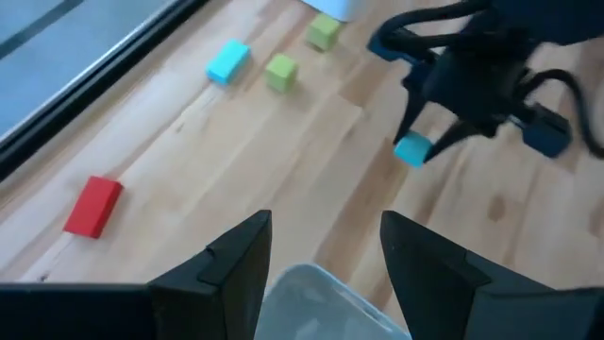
### If the frame were rotated by two half-turns, where would the teal block near (223, 69) sit relative to the red block near (99, 195), left or right?
Right

### Going sideways from the left border of the picture to the teal block near (223, 69), would the path cross the red block near (99, 195)'s horizontal position?
Yes

### If the picture loses rows of pixels from its top, does the red block near (99, 195) outlast the yellow-green cube near (281, 69)?
Yes

